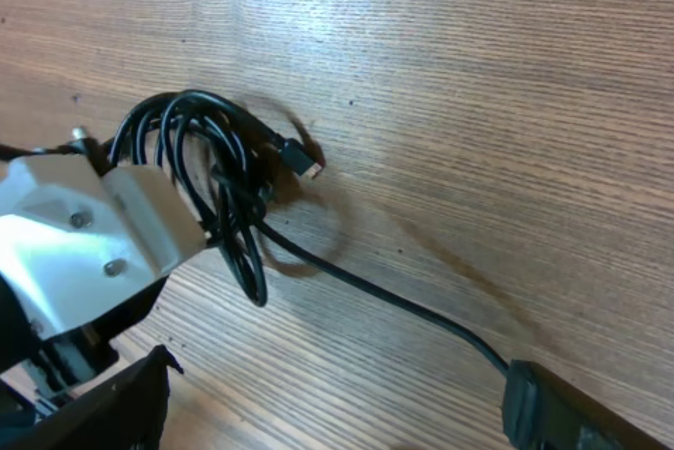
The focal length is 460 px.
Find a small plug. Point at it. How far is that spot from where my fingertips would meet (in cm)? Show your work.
Where the fingertips would meet: pixel (341, 382), depth ~ 9.5 cm
Small plug: pixel (298, 160), depth ~ 28.4 cm
Ahead = object depth - fingertip depth = 28.4 - 9.5 = 18.9 cm
Right of the fingertips ~ -2.7 cm
Down from the fingertips ~ -6.9 cm
Total distance = sqrt(ahead**2 + right**2 + down**2) = sqrt(18.9**2 + (-2.7)**2 + (-6.9)**2) = 20.3 cm
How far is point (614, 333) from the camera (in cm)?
22.4
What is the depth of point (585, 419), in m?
0.068
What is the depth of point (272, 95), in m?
0.291
